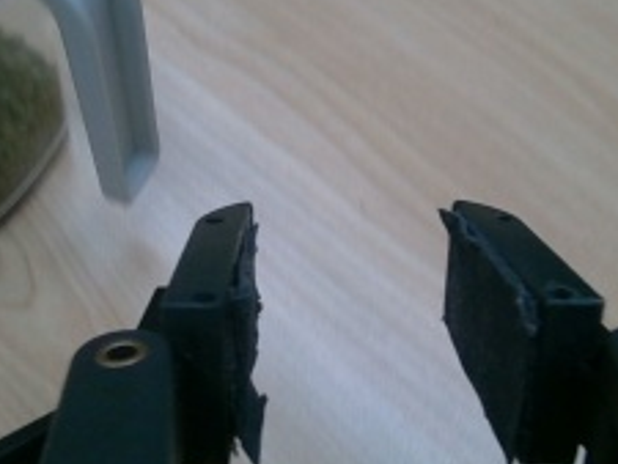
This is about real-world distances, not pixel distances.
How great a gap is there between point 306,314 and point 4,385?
8.0cm

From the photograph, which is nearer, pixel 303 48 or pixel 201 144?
pixel 201 144

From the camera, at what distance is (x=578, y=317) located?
0.230 feet

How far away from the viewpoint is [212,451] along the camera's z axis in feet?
0.25

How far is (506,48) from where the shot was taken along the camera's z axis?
11.07 inches

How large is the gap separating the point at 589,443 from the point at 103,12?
11.4 cm

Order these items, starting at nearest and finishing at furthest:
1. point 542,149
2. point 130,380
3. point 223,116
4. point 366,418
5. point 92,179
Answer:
point 130,380
point 366,418
point 92,179
point 223,116
point 542,149

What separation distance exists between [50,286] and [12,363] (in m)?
0.02

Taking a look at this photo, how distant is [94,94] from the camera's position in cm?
12.9

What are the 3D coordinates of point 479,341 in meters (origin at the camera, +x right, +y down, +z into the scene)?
(0.024, 0.016, 0.087)

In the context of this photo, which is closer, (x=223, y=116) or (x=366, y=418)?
(x=366, y=418)

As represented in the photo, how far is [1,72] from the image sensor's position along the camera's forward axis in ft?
0.54

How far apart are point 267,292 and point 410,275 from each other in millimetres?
46

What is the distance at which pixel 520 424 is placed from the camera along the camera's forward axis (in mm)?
75

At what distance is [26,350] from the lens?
0.15 metres

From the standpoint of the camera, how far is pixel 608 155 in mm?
244

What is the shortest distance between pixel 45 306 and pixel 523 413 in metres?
0.13

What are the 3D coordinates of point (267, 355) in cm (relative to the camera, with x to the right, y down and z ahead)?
(-1.1, 3.4, 16.6)

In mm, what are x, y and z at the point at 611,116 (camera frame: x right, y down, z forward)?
(134, -51, 263)

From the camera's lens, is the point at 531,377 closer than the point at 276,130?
Yes

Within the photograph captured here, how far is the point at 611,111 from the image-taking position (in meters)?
0.27

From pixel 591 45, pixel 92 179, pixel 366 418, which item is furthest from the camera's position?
pixel 591 45

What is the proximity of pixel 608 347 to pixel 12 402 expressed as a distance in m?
0.13
